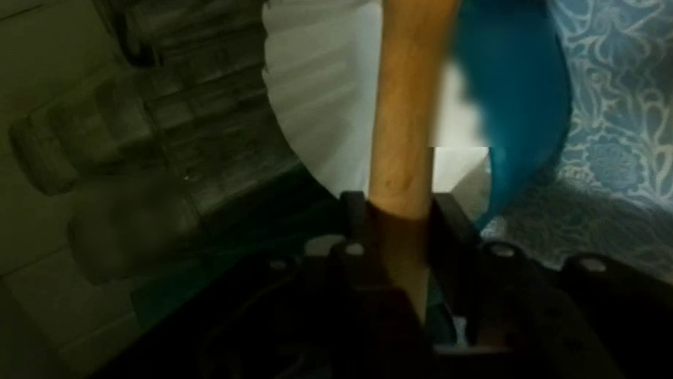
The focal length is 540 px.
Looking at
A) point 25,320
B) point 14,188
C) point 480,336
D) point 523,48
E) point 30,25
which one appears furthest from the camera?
point 25,320

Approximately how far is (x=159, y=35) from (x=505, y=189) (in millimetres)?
155

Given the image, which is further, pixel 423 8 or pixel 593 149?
pixel 593 149

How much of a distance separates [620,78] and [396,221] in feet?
0.295

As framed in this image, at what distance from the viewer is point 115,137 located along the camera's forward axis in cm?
32.9

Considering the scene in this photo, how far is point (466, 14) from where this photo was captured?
0.177 m

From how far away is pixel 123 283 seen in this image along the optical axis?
0.438 m

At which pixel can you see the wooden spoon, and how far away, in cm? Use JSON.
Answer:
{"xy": [410, 72], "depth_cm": 14.3}

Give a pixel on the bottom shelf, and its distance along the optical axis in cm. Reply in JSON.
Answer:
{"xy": [621, 13], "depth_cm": 17.0}

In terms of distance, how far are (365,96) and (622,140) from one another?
0.350ft

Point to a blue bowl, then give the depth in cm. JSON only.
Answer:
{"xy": [519, 72], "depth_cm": 18.1}

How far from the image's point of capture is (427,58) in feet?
0.463

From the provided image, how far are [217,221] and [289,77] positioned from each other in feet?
0.413

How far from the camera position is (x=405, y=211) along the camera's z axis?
0.159 m

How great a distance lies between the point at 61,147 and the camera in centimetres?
31.8

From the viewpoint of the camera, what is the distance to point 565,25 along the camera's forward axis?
19.1 cm

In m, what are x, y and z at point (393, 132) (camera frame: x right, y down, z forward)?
(0.016, -0.016, 0.150)

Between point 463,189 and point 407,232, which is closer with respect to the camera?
point 407,232

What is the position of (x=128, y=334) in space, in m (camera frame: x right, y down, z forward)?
(-0.183, 0.128, 0.465)

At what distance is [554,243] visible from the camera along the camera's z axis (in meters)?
0.253
